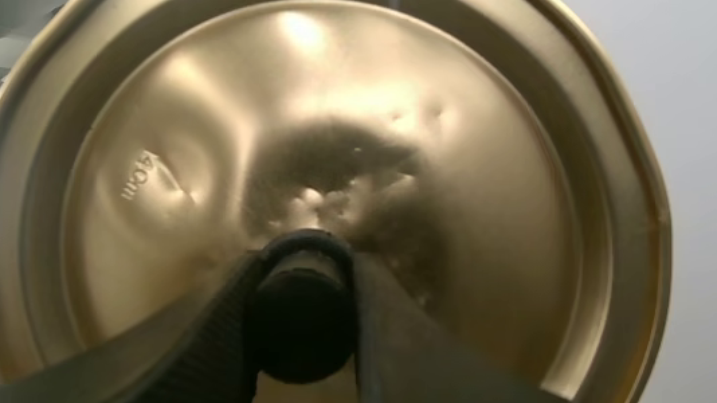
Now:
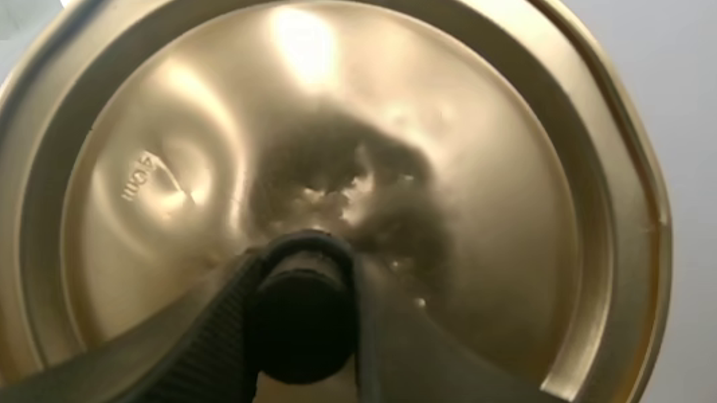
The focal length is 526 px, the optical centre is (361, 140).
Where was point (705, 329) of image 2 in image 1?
out of view
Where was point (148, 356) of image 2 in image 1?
on the gripper
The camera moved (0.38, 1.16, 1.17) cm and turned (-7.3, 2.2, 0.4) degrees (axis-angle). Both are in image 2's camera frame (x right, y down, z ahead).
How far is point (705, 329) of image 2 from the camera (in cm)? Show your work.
Same point in image 1: out of view, so can't triangulate
Depth by eye ~ 47.4 cm
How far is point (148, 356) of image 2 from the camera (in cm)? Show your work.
Same point in image 1: it moves with the camera, so can't triangulate
Depth by eye ~ 7.5 cm
